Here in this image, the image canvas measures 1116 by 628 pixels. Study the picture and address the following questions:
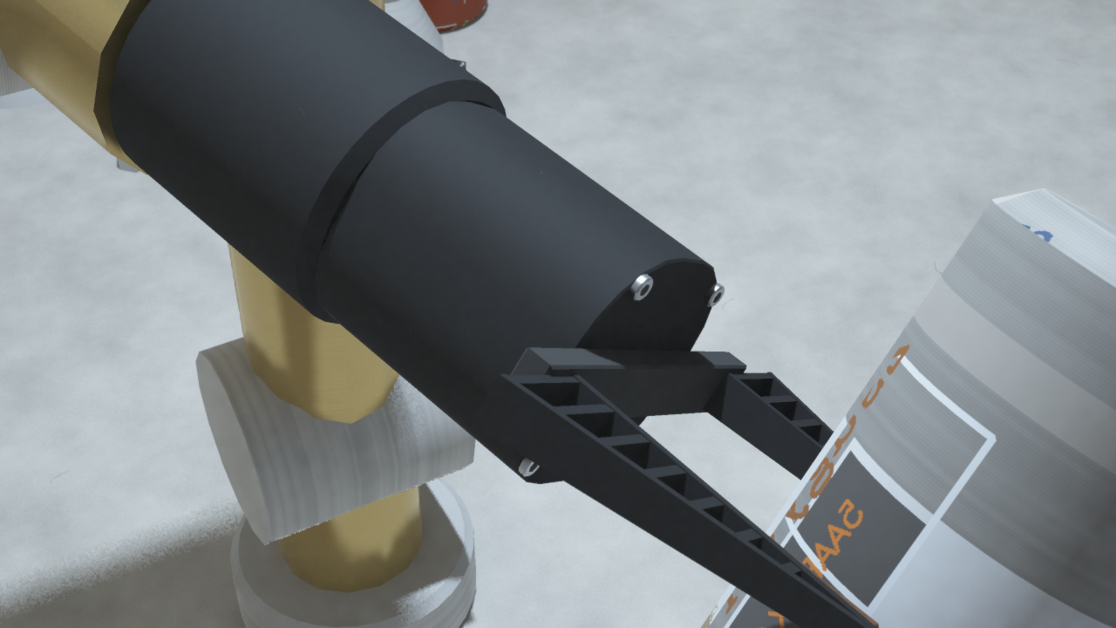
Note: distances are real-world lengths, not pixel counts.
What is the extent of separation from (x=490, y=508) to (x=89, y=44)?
18.28 inches

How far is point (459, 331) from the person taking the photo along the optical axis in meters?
0.291

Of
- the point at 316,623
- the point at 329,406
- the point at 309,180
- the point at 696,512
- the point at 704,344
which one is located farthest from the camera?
the point at 704,344

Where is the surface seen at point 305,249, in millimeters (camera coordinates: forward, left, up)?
(308, 49, 12)

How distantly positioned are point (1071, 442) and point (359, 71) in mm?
152

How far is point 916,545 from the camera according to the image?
245 mm

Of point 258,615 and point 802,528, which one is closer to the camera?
point 802,528

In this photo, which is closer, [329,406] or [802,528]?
[802,528]

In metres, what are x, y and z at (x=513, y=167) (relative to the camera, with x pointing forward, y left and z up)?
(0.299, 0.008, 0.028)

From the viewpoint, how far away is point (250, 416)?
1.981 ft

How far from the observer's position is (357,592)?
68.1 cm

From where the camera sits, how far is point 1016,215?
0.250 metres

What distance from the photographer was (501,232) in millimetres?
290

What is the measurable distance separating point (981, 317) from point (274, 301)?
367 millimetres

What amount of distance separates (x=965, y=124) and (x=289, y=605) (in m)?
0.553

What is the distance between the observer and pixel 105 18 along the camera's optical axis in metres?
0.327

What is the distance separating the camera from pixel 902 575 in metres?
0.246

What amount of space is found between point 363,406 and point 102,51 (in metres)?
0.301

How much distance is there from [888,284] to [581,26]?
32.4 cm

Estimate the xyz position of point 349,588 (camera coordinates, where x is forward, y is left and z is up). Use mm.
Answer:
(679, 89, -117)

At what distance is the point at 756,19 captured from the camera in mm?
1104

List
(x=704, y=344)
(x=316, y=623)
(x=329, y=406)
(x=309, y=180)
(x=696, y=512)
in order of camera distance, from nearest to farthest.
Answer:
(x=696, y=512) < (x=309, y=180) < (x=329, y=406) < (x=316, y=623) < (x=704, y=344)

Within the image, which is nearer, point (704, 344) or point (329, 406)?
point (329, 406)
